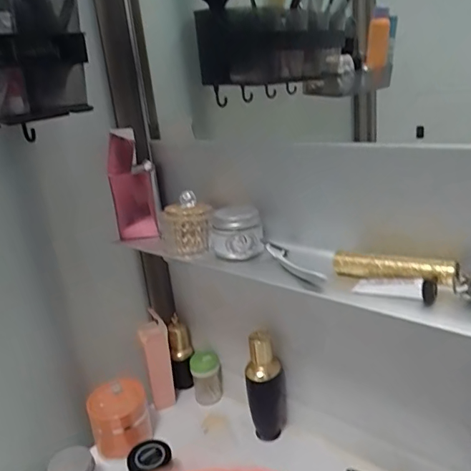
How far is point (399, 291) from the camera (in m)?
0.418
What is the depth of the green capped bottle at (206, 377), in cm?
76.3
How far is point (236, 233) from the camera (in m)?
0.533
